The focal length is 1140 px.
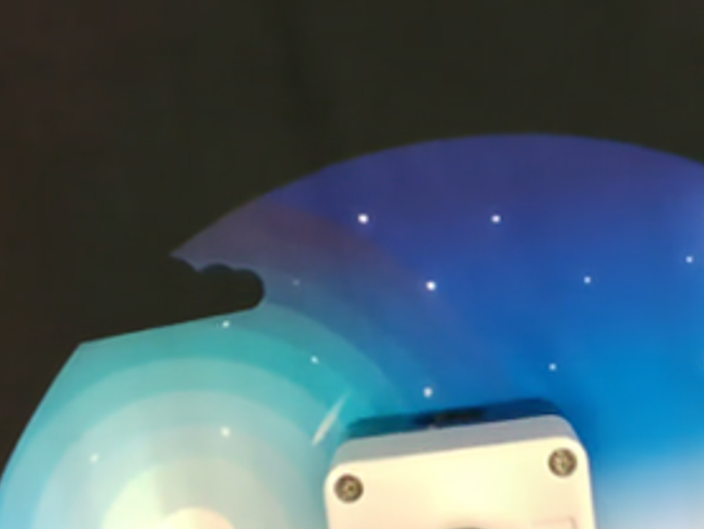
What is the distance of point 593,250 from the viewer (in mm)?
358

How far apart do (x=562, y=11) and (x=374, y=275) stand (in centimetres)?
10.1

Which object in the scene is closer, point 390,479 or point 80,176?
point 390,479

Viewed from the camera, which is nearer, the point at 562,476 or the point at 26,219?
the point at 562,476

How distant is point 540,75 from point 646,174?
4.6 centimetres

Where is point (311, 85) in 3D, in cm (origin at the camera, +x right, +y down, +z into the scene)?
(-1.2, -5.6, 36.1)

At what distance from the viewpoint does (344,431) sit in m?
0.367

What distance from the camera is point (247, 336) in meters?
0.368

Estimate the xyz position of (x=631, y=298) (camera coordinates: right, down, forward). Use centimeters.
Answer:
(8.9, 1.1, 35.8)

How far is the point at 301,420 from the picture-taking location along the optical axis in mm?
368

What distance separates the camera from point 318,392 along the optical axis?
0.367m

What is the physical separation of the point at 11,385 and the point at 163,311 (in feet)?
0.176

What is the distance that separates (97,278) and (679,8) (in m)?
0.200

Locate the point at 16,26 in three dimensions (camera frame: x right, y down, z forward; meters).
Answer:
(-0.102, -0.073, 0.367)

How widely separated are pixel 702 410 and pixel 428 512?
4.35 inches

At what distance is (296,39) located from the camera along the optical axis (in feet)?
1.184

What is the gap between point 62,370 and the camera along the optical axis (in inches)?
14.66

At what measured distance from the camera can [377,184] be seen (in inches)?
14.25

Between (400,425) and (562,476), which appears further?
(400,425)

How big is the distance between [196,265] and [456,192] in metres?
0.085

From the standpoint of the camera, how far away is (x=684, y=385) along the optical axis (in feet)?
1.176
